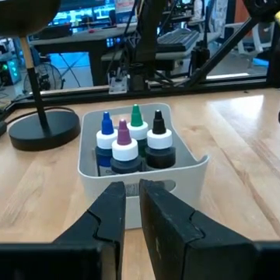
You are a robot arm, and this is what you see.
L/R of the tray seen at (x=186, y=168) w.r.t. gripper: right
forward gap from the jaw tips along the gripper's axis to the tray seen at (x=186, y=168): 129 mm
